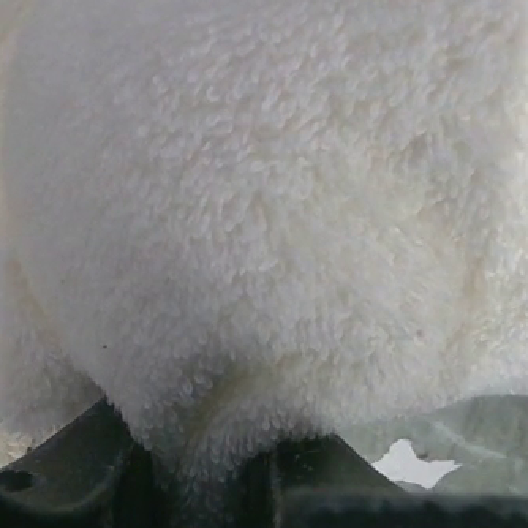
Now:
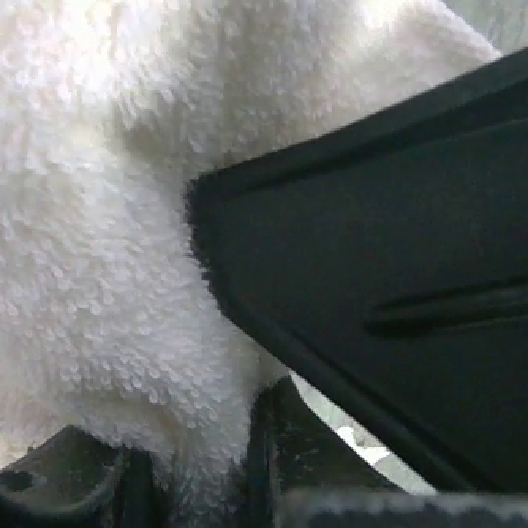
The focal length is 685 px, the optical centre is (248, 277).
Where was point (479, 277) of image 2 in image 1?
moved
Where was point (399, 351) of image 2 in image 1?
moved
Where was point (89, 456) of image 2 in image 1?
on the gripper
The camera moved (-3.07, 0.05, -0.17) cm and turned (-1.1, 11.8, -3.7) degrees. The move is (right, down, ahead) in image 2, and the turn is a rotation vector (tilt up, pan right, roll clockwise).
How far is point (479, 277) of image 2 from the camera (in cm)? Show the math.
Match in image 1: it moved, so can't triangulate
Depth ≈ 7.8 cm
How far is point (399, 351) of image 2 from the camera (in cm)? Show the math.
Match in image 1: it moved, so can't triangulate
Depth ≈ 8.4 cm
